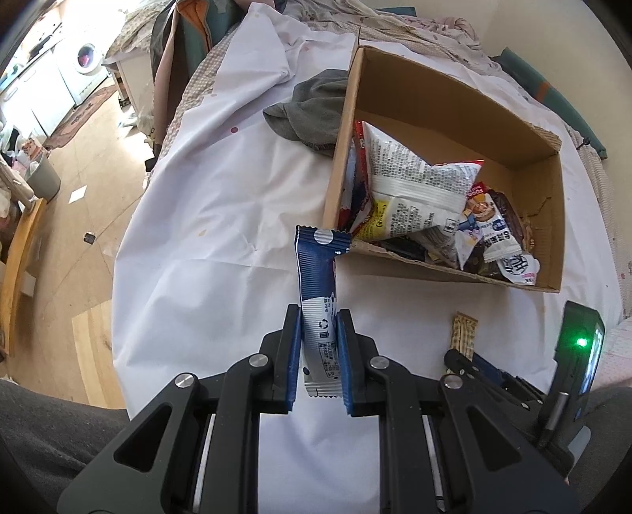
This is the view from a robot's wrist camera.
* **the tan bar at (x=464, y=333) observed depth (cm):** 22
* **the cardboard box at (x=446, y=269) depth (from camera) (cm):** 16
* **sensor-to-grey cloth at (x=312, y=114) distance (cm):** 28
